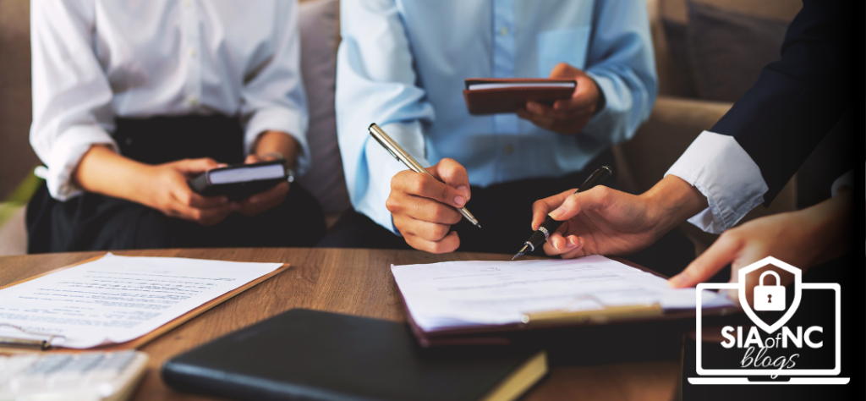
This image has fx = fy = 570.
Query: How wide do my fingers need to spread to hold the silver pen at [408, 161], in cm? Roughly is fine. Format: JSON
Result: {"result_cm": 1}
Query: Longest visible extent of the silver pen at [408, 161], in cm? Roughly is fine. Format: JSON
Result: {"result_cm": 15}
